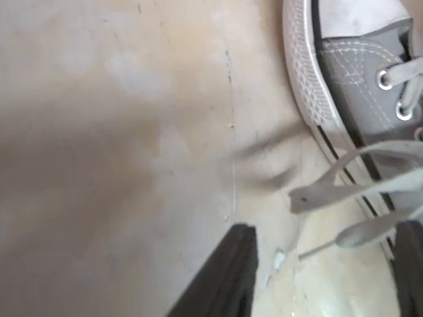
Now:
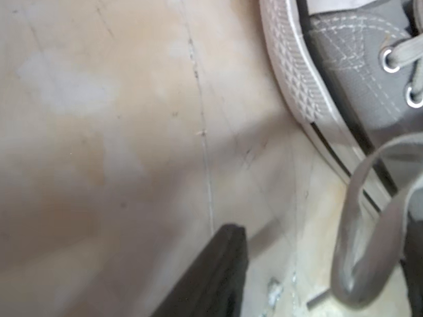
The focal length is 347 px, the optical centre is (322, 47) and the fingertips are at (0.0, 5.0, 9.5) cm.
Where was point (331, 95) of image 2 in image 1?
[335, 104]
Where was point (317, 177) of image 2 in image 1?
[319, 170]
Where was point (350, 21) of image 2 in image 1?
[354, 46]
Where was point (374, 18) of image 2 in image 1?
[374, 44]
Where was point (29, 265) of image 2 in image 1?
[106, 207]
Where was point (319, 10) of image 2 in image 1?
[330, 35]
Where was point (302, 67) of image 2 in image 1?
[313, 79]
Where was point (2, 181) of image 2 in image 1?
[91, 143]
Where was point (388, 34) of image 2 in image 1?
[384, 58]
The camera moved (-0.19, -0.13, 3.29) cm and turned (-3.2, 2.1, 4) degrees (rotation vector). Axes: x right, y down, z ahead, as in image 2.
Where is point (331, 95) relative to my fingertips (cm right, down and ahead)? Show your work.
In image 1: (335, 104)
Lens distortion: small, but non-square pixels can throw off triangulation
Depth by eye ≈ 13.0 cm
Right of the camera = (x − centre x) × depth / focal length = (331 − 322) × 13.0 / 347 = 0.3 cm
Down from the camera = (y − centre y) × depth / focal length = (95 − 47) × 13.0 / 347 = 1.8 cm
Offset = (right, down, depth) − fingertips = (0.3, 1.8, 13.0) − (0.0, 5.0, 9.5) = (0.3, -3.2, 3.5) cm
Would the fingertips close on that exact spot? no
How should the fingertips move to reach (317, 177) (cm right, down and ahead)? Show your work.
In image 1: (319, 170)
Lens distortion: small
With the camera's turn undone = (319, 170) rotated by (3.2, -2.1, -4) degrees = (314, 149)
Parallax in y = 149 − 177 = -28 px
Pixels from centre = 149 − 47 = 102 px
Depth = (focal length × move down − pixels from centre × move ahead) / parallax = (347 × (-0.13) − 102 × 3.29) / (-28) = (-45.11 − 335.58) / (-28) = -380.69 / (-28) = 13.6 cm
Right of the camera ≈ -0.2 cm
Down from the camera ≈ 4.8 cm
Offset = (right, down, depth) − fingertips = (-0.2, 4.8, 13.6) − (0.0, 5.0, 9.5) = (-0.2, -0.2, 4.1) cm
Would the fingertips close on that exact spot? no
